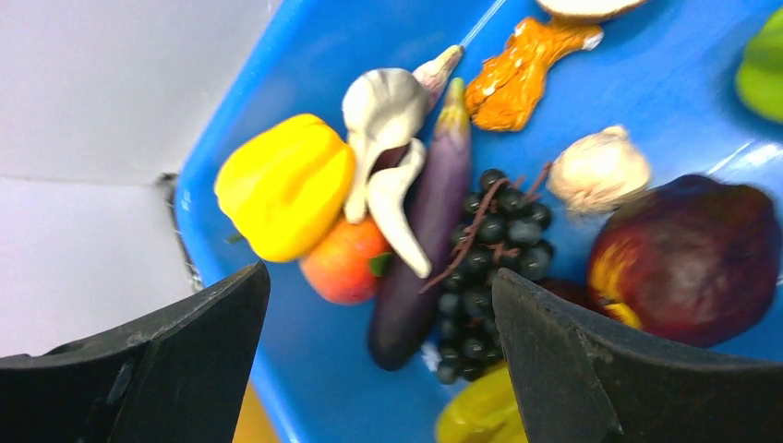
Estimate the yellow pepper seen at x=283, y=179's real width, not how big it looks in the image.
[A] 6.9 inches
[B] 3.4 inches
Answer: [B] 3.4 inches
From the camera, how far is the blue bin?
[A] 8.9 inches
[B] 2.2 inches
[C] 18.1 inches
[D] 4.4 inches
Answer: [A] 8.9 inches
